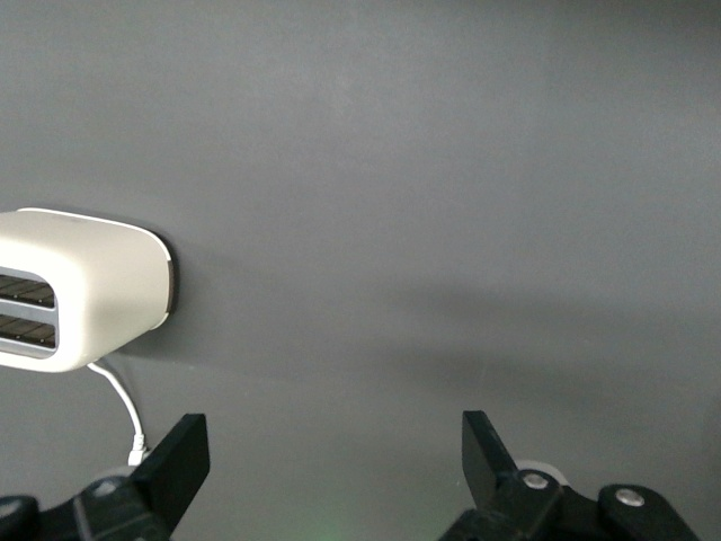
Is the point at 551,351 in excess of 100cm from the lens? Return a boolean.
false

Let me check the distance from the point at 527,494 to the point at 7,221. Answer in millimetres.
562mm

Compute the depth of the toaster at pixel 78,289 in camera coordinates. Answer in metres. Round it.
0.40m

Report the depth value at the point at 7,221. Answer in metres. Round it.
0.46m

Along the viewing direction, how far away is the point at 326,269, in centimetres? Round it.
53cm

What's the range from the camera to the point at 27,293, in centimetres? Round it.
43cm

